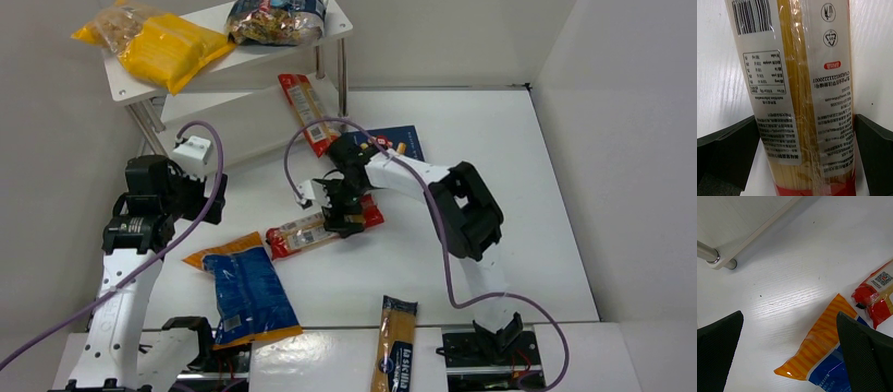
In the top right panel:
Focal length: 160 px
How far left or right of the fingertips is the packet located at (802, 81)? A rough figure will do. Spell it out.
left by two millimetres

